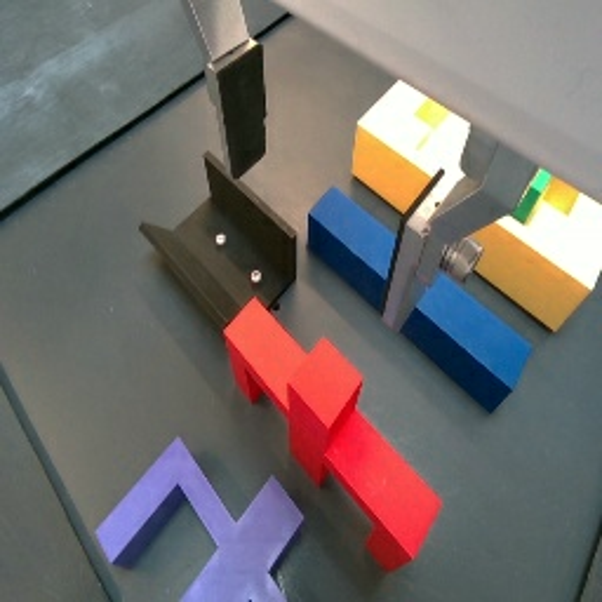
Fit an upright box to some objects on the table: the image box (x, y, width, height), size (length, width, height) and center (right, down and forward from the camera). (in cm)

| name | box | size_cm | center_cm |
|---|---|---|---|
| red block | [289, 339, 73, 145] | [3.3, 3.1, 10.0] | [1.3, 6.2, 24.2] |
| blue rectangular block | [402, 275, 129, 137] | [8.5, 4.1, 3.7] | [13.4, 2.6, 30.6] |
| blue rectangular block | [308, 188, 87, 122] | [8.5, 4.0, 3.7] | [4.9, -3.6, 34.5] |

